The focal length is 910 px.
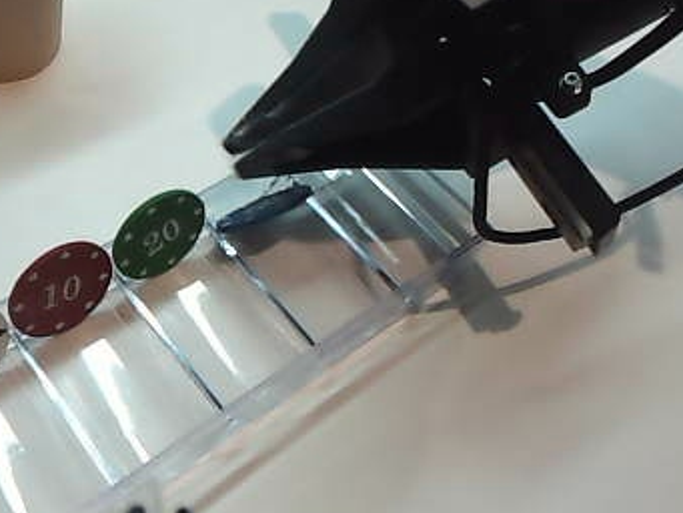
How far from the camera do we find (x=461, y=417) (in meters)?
0.33

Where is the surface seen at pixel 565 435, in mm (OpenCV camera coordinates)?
(77, 61, 333)

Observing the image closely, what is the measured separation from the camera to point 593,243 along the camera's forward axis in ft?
0.94

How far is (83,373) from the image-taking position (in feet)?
1.01

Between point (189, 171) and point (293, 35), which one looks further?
point (293, 35)

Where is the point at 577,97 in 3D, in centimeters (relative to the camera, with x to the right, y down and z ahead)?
(7.2, -4.9, 28.7)

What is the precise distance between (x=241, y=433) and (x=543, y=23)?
6.39 inches

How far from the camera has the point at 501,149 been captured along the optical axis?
0.30m

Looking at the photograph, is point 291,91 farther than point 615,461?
No

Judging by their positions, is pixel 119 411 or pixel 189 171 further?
pixel 189 171

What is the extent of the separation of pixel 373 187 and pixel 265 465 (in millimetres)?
128

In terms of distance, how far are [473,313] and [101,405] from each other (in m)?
0.14

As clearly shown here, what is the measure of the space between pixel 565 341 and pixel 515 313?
0.02 metres

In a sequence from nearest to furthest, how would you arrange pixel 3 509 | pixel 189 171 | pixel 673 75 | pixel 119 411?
pixel 3 509 < pixel 119 411 < pixel 189 171 < pixel 673 75

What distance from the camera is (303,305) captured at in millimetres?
340

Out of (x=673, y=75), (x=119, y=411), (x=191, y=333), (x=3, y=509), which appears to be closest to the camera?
(x=3, y=509)

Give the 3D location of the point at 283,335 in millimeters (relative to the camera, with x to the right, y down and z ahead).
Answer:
(-21, 29, 331)

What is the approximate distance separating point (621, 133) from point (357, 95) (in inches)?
7.12

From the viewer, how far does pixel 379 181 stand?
0.38m

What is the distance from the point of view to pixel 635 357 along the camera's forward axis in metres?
0.36

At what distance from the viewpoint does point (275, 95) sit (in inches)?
11.91

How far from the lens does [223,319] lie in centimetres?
33.0

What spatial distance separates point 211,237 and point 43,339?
7.5 centimetres
